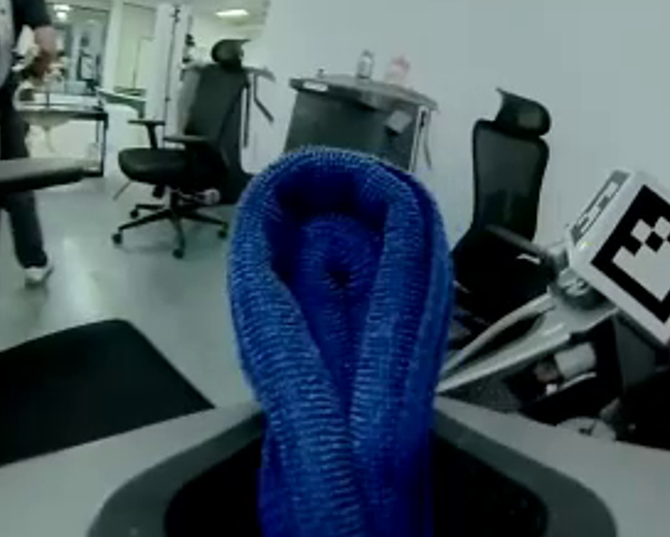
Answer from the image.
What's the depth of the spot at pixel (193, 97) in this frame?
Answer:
83.1 inches
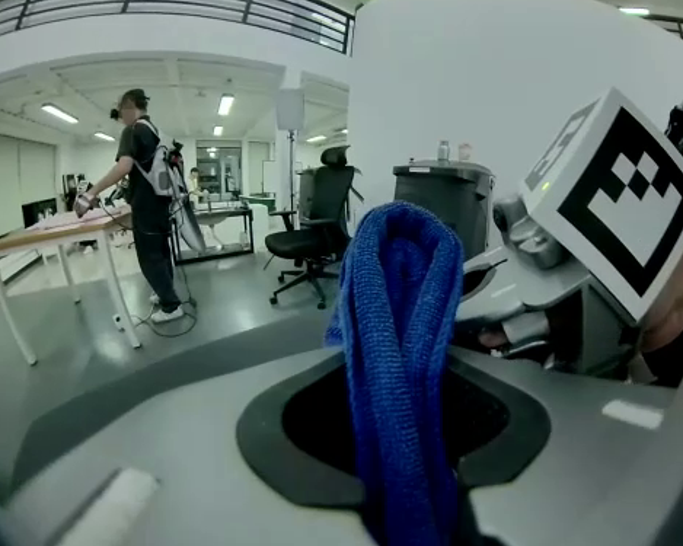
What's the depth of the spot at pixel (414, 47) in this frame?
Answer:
57.7 inches
